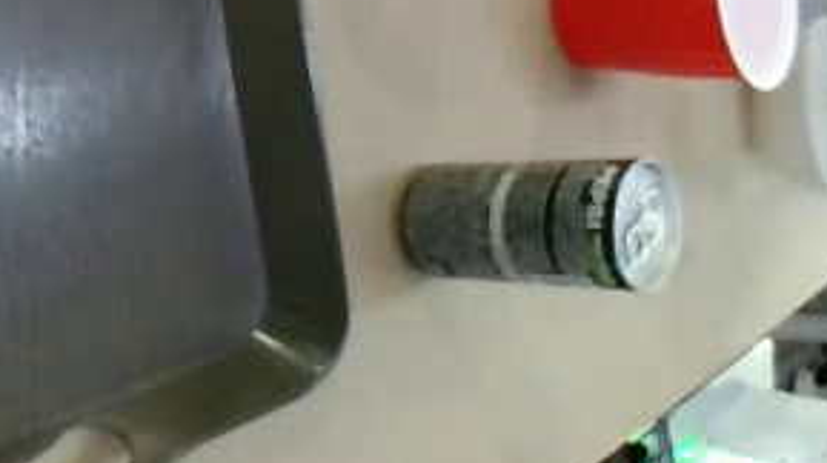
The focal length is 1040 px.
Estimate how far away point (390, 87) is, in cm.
44.5
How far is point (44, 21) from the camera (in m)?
0.32
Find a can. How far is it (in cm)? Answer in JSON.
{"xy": [599, 227], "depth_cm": 37.6}
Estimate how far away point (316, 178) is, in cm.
38.1
